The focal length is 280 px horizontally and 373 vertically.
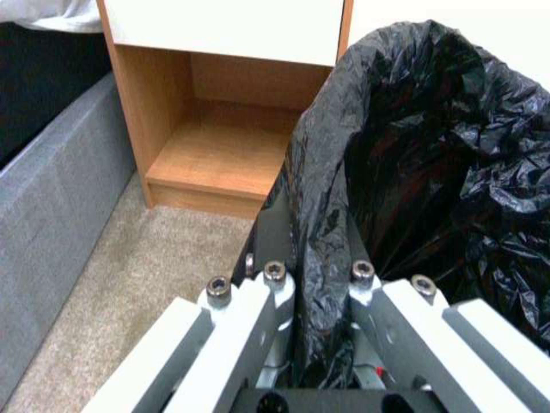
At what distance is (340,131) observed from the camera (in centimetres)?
11.6

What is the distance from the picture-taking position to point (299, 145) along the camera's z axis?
0.125 m

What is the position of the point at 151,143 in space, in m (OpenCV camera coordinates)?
(-0.272, -0.101, 0.617)

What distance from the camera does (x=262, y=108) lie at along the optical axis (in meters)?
0.803

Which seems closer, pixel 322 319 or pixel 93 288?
pixel 322 319

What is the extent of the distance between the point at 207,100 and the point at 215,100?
0.84 inches

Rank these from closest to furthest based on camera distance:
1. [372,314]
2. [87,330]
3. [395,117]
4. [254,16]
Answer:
[372,314]
[395,117]
[254,16]
[87,330]

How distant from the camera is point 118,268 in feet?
1.766

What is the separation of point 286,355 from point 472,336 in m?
0.054

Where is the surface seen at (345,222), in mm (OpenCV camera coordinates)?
(26, 5, 102)

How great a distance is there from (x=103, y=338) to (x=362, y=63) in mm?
504

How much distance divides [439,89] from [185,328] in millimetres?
173

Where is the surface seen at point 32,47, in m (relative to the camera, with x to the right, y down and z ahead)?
(-0.386, -0.187, 0.443)

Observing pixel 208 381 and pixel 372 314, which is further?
pixel 372 314

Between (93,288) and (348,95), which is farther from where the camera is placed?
(93,288)

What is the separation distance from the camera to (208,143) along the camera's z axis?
0.686m

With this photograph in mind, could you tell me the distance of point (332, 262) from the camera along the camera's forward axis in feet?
0.310

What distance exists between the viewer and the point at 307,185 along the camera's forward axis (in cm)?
10.7

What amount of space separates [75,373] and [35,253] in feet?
0.489

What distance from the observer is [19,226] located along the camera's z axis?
394 mm

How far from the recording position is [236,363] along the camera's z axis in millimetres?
65

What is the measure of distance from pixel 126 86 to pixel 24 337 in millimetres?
342

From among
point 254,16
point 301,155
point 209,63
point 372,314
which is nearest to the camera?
point 372,314
